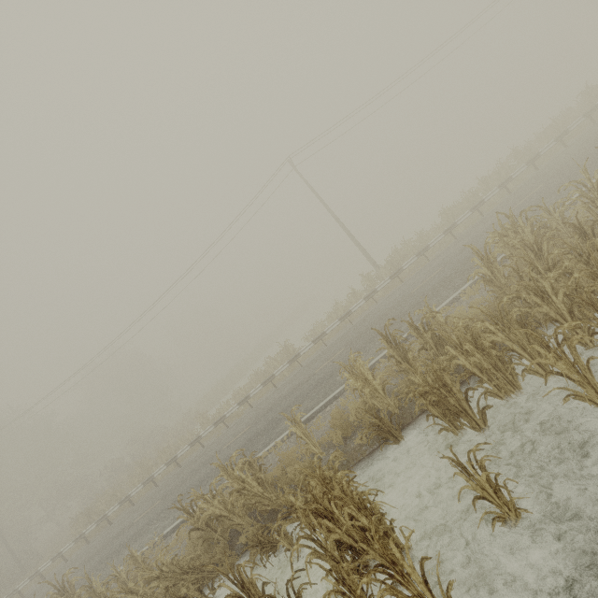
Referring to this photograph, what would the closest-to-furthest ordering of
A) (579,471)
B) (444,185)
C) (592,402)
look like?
(579,471), (592,402), (444,185)

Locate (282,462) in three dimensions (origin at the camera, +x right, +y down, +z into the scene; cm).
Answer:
(-46, 456, 837)

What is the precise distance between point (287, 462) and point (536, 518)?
235 inches

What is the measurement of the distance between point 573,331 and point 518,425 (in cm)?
188

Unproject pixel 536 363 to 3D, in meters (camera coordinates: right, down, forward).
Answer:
(4.15, 1.13, 5.22)

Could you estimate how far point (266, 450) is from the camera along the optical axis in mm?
10609

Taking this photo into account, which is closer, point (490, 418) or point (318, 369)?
point (490, 418)

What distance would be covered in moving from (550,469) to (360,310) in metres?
15.6

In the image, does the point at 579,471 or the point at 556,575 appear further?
the point at 579,471

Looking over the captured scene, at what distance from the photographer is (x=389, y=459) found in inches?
259

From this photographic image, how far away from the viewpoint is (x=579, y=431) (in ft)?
14.0

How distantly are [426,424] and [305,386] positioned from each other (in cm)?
744

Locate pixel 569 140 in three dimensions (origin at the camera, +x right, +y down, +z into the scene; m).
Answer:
(16.92, -9.91, 18.70)

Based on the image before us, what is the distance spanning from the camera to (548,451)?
4375mm

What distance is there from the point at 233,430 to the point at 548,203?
57.8 feet

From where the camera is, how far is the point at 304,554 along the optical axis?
6.09 m

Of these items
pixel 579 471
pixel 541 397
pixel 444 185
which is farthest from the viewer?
pixel 444 185

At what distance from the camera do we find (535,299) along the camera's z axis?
5.13m

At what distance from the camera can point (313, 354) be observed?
19.5 meters

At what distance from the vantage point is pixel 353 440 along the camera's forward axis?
7480 mm

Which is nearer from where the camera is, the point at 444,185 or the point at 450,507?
the point at 450,507
